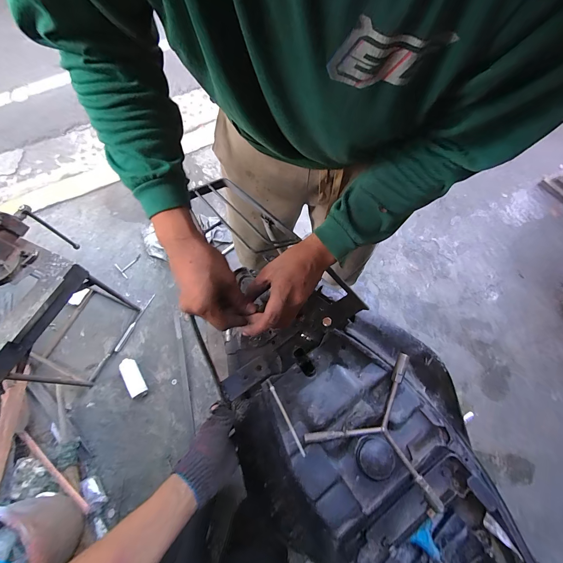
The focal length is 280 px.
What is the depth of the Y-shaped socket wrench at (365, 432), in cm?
47.1
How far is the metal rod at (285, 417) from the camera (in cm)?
45.3
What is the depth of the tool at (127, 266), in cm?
142.8
